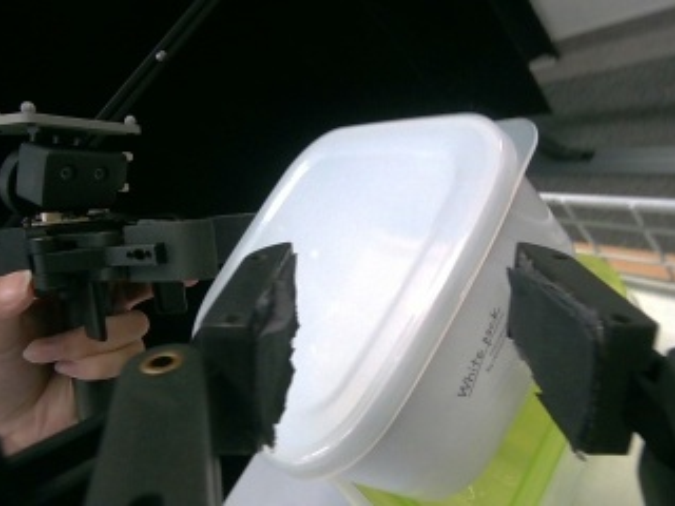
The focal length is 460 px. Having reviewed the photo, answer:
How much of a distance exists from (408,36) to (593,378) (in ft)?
4.609

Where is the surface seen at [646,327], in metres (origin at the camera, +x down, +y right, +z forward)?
(0.011, 0.045, 0.064)

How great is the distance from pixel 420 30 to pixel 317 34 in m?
0.289

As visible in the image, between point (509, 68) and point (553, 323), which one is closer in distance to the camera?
point (553, 323)

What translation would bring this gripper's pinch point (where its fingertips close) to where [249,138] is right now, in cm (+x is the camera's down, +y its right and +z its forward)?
(-30.9, -24.2, 110.2)

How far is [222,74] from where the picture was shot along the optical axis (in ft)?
3.767

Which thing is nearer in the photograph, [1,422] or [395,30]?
[1,422]

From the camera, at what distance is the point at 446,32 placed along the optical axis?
122.9 cm

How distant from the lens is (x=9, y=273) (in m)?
0.224

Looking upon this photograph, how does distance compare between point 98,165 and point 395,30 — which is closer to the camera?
point 98,165

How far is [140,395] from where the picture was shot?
0.205ft

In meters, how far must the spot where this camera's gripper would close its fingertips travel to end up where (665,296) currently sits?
0.133

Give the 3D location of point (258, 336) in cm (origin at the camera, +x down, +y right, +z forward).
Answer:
(1.3, -1.2, 7.3)

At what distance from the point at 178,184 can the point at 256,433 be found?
3.756 ft

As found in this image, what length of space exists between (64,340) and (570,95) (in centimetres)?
172.0

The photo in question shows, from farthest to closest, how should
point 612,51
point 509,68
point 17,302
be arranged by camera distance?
point 612,51
point 509,68
point 17,302

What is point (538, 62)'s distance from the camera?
5.786 ft

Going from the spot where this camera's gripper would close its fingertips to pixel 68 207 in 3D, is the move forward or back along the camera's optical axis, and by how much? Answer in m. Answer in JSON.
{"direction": "forward", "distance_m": 0.117}

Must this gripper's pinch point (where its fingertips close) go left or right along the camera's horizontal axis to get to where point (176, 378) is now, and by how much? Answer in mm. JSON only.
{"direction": "left", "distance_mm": 38}

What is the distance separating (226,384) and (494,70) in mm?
1366

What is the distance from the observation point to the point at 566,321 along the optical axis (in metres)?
0.074

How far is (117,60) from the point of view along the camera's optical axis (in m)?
1.050

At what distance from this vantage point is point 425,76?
4.605 feet

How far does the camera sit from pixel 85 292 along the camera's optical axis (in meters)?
0.212

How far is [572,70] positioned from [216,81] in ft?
4.106

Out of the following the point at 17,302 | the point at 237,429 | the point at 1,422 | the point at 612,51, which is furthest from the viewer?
the point at 612,51

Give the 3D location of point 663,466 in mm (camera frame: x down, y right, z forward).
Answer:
(30, 45, 61)
